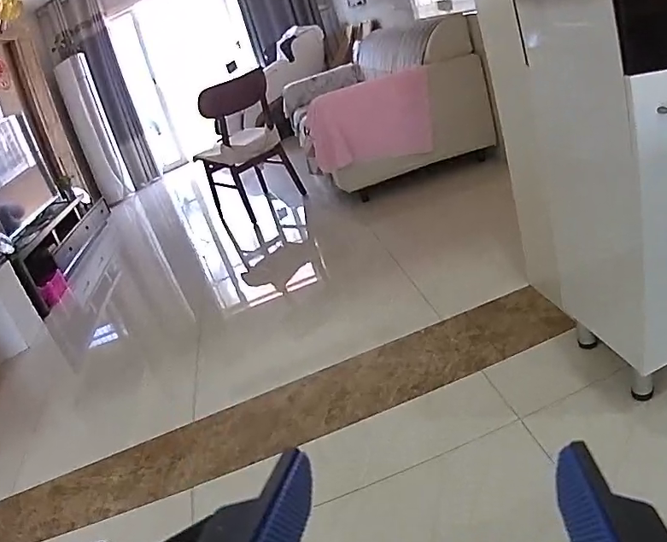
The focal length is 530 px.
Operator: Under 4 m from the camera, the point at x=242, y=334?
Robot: yes
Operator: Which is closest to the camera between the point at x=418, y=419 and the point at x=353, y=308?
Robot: point at x=418, y=419
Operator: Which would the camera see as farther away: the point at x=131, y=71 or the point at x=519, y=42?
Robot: point at x=131, y=71
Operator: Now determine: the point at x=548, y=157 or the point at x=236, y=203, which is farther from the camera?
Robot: point at x=236, y=203
